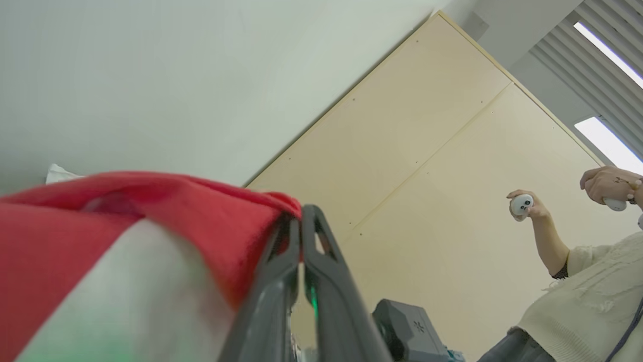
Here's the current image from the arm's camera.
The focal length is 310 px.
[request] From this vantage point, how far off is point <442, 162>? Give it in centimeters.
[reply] I'd estimate 162.3 centimeters.
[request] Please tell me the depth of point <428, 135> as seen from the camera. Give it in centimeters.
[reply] About 163.3 centimeters.
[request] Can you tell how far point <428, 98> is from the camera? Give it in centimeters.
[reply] Somewhere near 164.8 centimeters.
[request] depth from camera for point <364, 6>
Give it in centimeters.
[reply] Somewhere near 116.9 centimeters.
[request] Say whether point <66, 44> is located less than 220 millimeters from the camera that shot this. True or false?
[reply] false
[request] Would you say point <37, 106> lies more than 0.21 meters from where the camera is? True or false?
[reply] true
